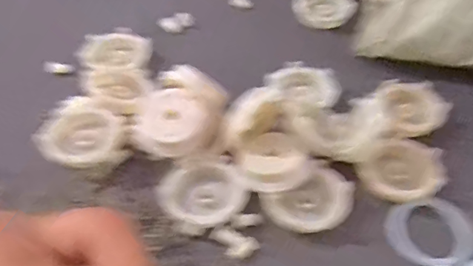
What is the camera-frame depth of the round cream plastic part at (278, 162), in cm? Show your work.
Edges: (234, 162), (312, 162)
Actual size parallel to the image plane ~ 5.9 cm
Apparent size = 312 - 234 = 78 px
Focal length ~ 480 px
Distance = focal length * actual size / apparent size = 480 * 5.9 / 78 = 36.3 cm
